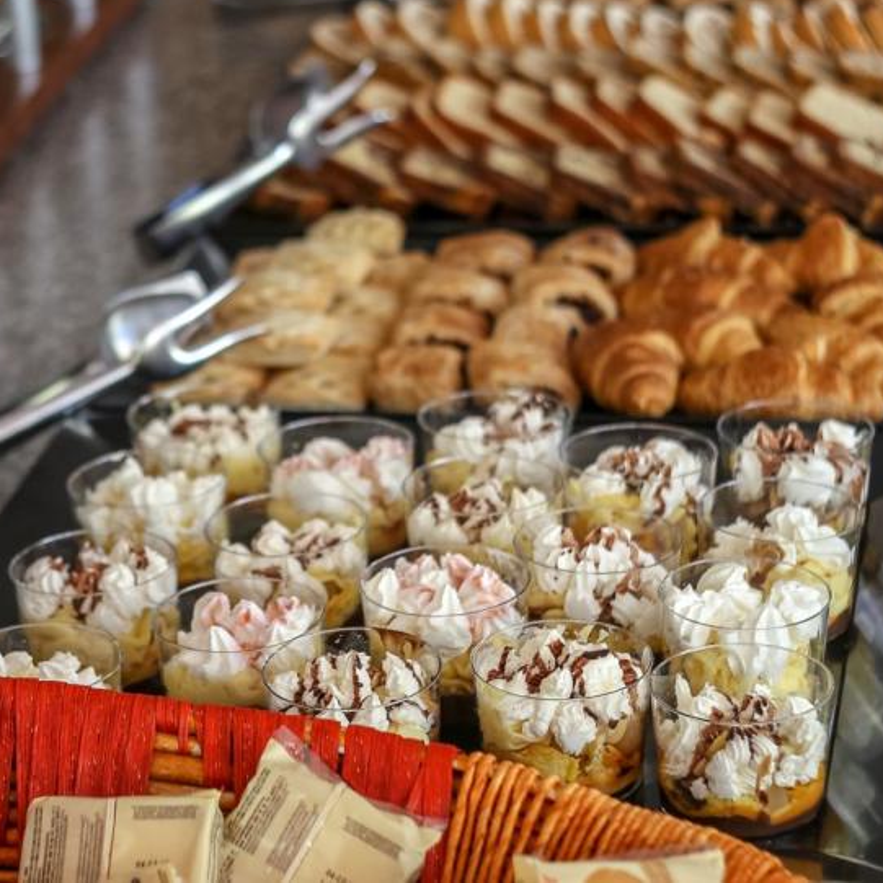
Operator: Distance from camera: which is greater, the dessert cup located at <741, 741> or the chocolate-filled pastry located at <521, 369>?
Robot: the chocolate-filled pastry
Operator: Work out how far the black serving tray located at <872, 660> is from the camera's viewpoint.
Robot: 130.9 centimeters
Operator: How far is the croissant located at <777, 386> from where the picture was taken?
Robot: 152.2 centimeters
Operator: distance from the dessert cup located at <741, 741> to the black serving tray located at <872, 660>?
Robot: 15.6 centimeters
